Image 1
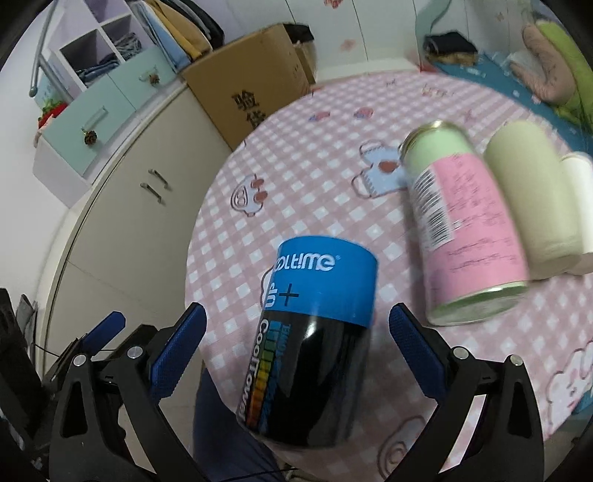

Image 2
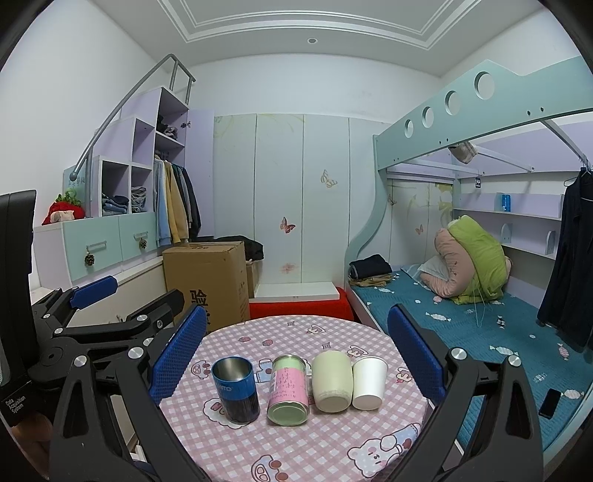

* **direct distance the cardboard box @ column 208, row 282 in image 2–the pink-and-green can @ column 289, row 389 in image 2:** 97.9 cm
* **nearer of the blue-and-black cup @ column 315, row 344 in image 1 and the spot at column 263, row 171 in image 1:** the blue-and-black cup @ column 315, row 344 in image 1
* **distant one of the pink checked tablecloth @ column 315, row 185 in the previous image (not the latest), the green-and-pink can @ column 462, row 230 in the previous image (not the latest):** the pink checked tablecloth
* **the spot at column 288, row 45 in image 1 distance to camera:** 76.2 cm
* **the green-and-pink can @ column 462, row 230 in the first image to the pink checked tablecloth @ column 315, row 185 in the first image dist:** 15.9 cm
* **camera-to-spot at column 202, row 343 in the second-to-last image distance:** 17.9 cm
